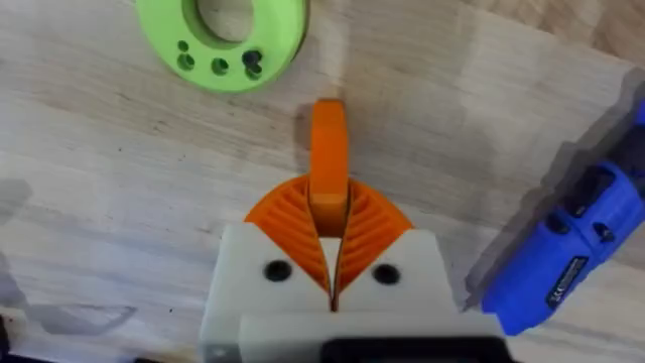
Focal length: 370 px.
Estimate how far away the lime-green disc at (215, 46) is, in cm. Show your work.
True span ~ 8.0 cm
Edges: (153, 46), (298, 46)
Span in pixels = 298 - 153 = 145 px
Depth = focal length * true span / span in pixels = 370 * 8.0 / 145 = 20.4 cm
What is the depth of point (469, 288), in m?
0.319
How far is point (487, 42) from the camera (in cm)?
21.4
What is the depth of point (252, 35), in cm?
19.7
